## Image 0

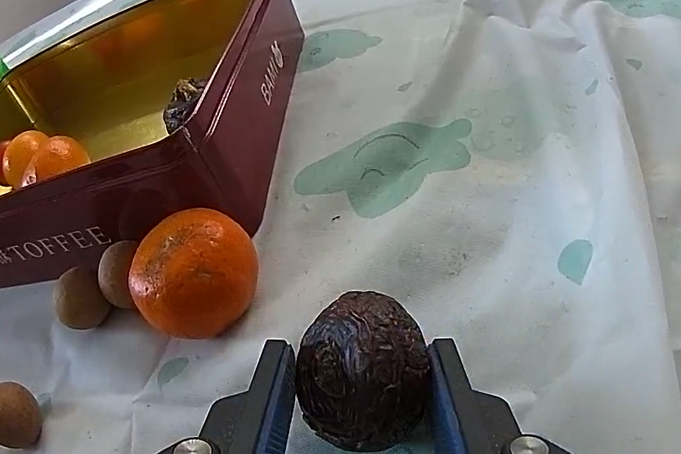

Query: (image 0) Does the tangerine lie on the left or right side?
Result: left
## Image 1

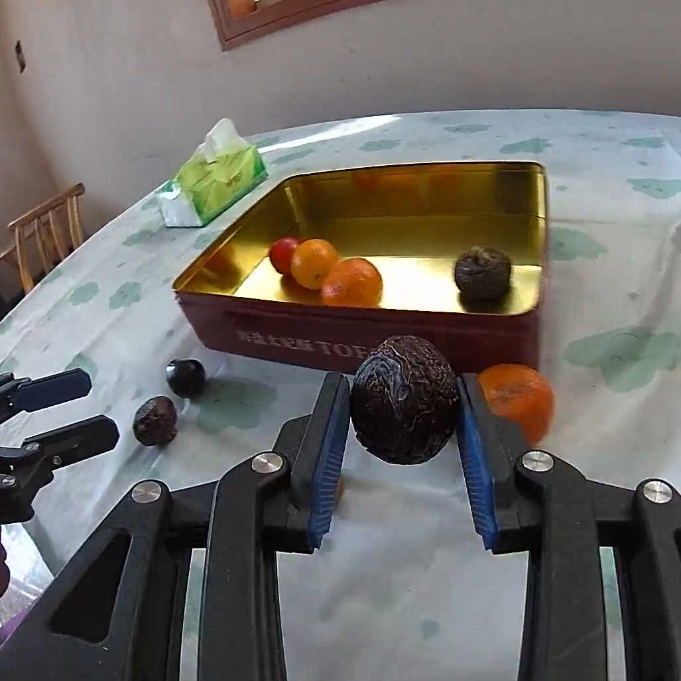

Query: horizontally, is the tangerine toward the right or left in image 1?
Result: right
